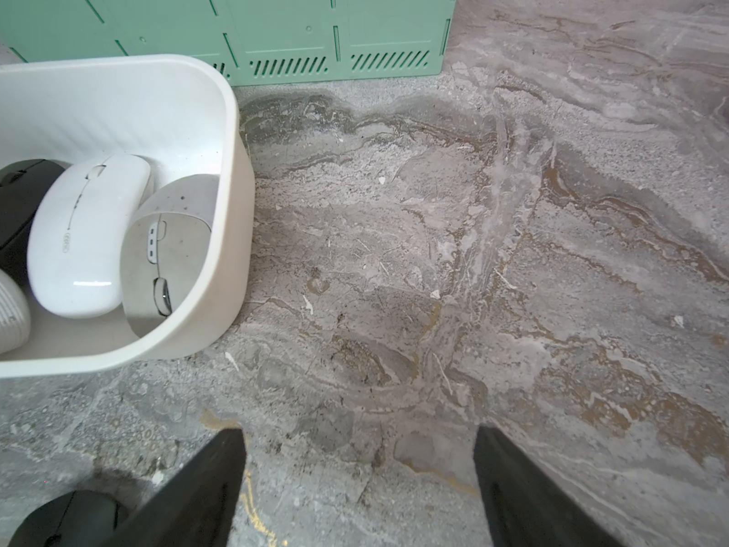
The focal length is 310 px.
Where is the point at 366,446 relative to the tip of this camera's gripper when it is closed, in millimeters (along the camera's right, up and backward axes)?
(-4, -39, -75)

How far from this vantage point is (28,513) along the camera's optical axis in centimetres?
16.4

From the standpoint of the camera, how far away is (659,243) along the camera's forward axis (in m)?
0.20

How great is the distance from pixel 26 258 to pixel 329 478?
0.746ft

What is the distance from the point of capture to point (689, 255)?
0.651 ft

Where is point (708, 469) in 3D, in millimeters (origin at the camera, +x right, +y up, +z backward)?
(179, -95, -162)

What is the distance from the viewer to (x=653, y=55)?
253 mm

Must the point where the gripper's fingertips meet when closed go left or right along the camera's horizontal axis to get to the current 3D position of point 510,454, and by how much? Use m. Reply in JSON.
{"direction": "right", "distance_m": 0.037}

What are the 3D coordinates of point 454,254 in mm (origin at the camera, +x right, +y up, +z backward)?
(59, 12, -203)

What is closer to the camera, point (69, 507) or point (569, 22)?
point (69, 507)

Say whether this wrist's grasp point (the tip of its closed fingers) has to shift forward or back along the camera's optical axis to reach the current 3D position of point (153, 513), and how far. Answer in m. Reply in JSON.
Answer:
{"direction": "back", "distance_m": 0.034}

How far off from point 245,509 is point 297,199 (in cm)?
17.6

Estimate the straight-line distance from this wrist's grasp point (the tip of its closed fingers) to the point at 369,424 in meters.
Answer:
0.08

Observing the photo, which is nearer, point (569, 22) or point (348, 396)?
point (348, 396)

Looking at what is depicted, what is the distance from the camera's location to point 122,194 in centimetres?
19.7

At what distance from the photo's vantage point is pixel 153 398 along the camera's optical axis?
18.1 centimetres

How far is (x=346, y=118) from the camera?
24.2cm

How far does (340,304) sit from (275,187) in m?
0.10

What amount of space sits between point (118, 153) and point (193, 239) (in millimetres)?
130

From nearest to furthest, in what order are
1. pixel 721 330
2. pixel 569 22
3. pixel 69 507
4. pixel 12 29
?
pixel 69 507
pixel 721 330
pixel 12 29
pixel 569 22

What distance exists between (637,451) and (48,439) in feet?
1.08

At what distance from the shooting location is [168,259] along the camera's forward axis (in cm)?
16.6

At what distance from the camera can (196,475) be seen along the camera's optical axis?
7.2cm

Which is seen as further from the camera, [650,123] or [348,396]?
[650,123]

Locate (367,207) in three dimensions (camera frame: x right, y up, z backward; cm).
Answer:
(0.1, 4.4, -21.6)

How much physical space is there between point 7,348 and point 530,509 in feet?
0.89

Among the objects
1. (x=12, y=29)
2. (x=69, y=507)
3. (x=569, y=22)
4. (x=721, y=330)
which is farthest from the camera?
(x=569, y=22)
